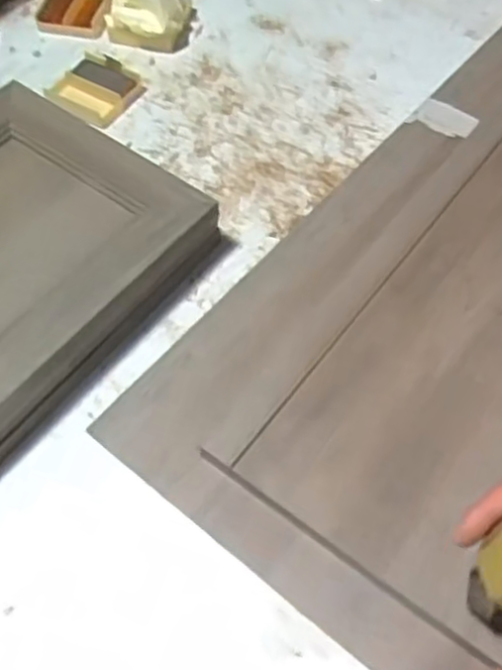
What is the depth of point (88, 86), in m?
0.673
